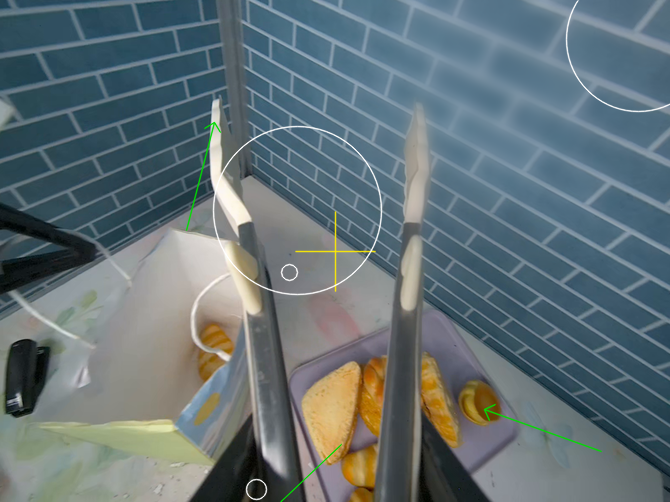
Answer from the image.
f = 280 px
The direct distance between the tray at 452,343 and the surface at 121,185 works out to 779 millimeters.
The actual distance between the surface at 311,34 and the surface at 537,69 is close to 365 millimeters.
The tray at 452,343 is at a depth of 622 millimeters.
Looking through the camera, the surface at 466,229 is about 535 millimeters away.
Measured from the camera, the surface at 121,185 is 598 millimeters away.
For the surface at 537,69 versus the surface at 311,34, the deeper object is the surface at 311,34.
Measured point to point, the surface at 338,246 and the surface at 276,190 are 245 millimeters apart.
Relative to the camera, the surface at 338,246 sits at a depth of 716 millimeters.
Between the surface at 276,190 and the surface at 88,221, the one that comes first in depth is the surface at 88,221.
